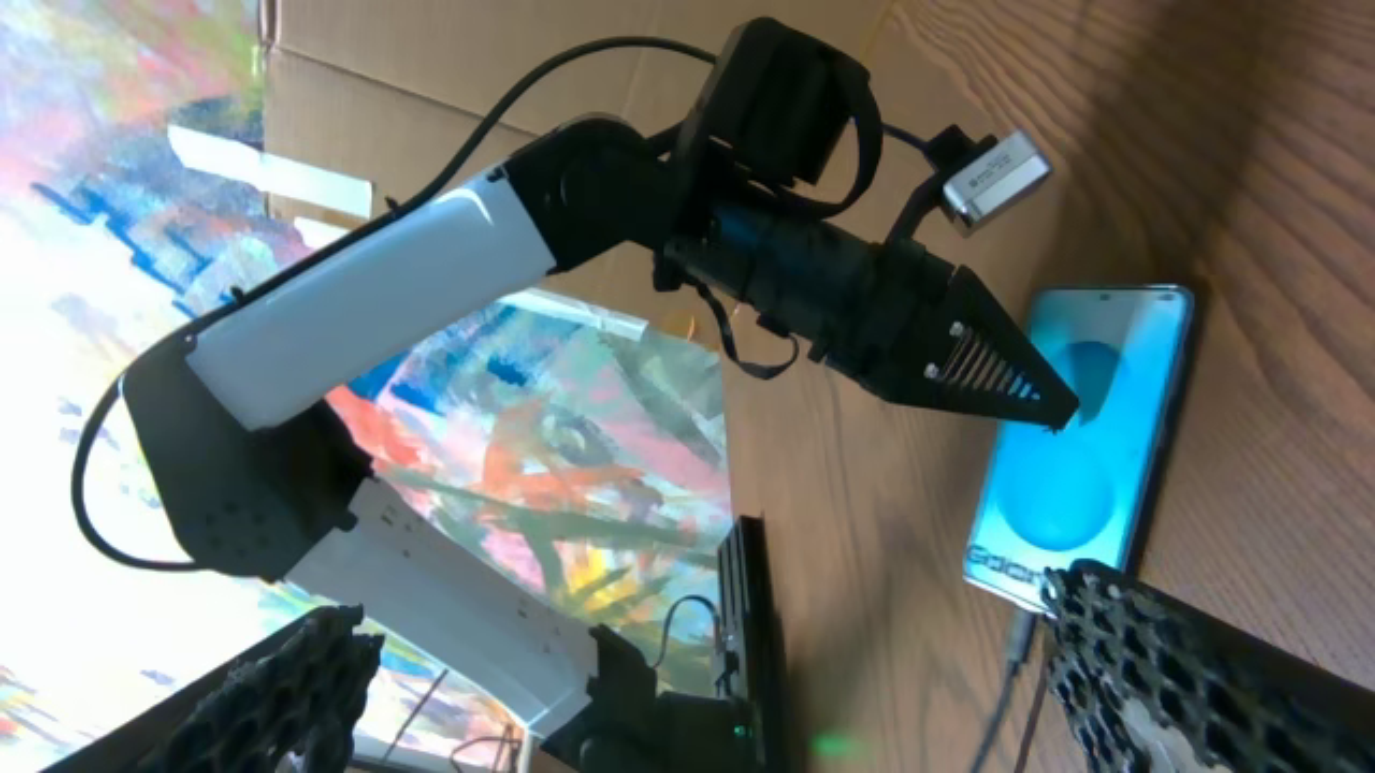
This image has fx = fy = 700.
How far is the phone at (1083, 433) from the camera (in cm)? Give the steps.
Actual size ≈ 14.3 cm
Opposite edges: (1036, 610), (1122, 289)
Size in the image = √((1122 - 1036)² + (610 - 289)²) = 332 px
Depth = focal length × actual size / size in the image = 700 × 14.3 / 332 = 30.2 cm
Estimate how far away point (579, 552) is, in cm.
129.7
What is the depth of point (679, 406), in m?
1.078
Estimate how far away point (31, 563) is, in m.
1.294
